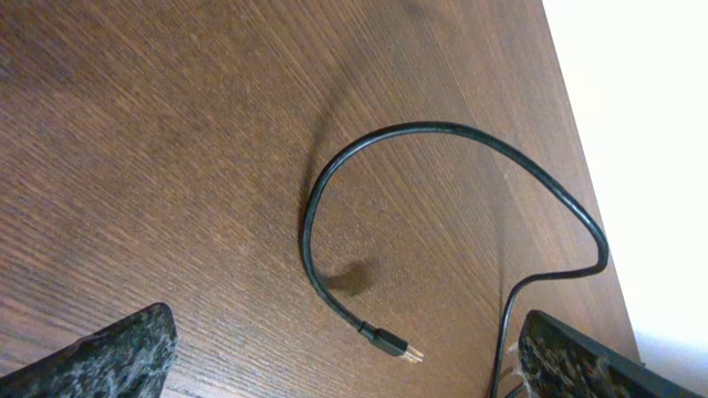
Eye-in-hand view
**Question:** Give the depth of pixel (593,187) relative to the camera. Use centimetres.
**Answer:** 47.6 centimetres.

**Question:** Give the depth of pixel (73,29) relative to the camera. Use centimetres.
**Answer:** 12.7 centimetres.

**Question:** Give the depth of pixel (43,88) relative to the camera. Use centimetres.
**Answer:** 12.4 centimetres.

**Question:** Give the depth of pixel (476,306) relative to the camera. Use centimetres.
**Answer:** 32.6 centimetres.

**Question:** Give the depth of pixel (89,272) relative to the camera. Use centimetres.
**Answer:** 13.9 centimetres.

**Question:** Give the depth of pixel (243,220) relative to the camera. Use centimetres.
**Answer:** 17.6 centimetres.

